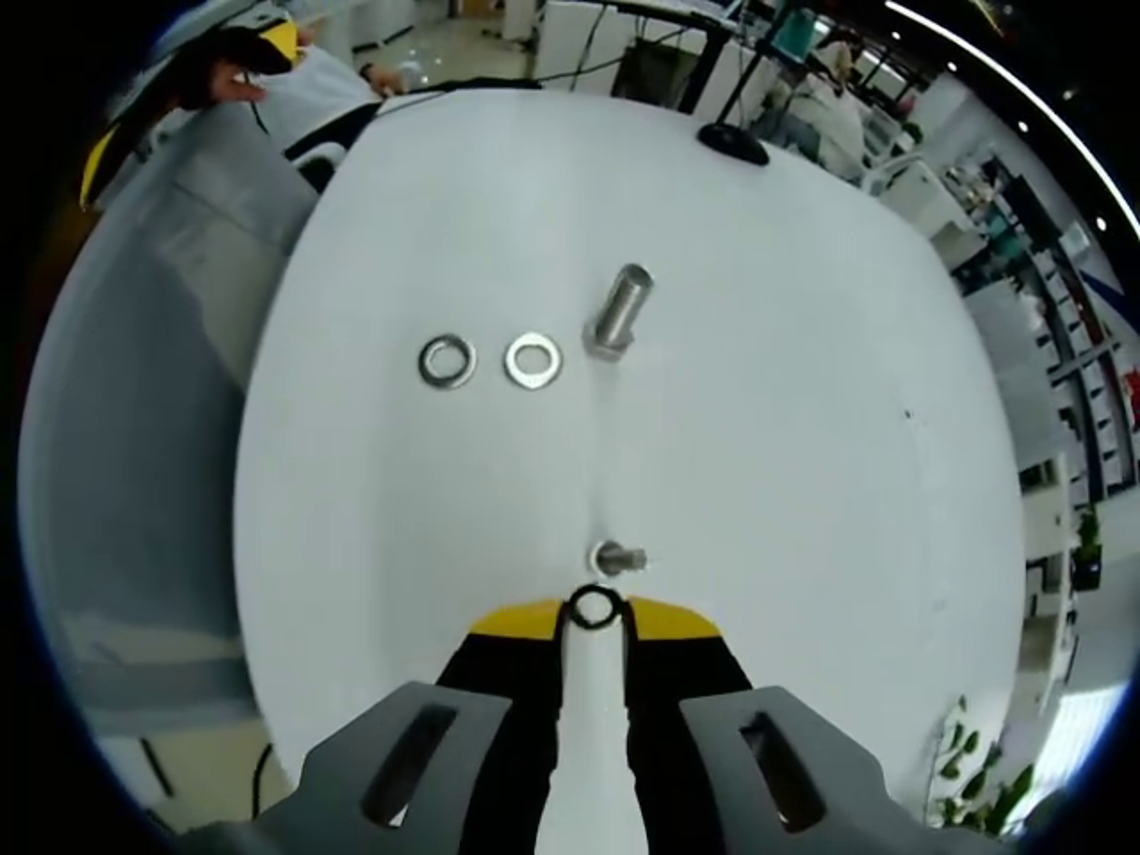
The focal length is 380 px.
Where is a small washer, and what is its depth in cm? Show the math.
Pixel: (531, 339)
Opposite edges: (509, 345), (555, 376)
Apparent span = √((555 - 509)² + (376 - 345)²) = 55 px
Physical span ≈ 3.4 cm
Distance = focal length × physical span / apparent span = 380 × 3.4 / 55 = 23.5 cm
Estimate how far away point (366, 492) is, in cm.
18.2
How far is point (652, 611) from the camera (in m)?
0.10
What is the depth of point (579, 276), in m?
0.25
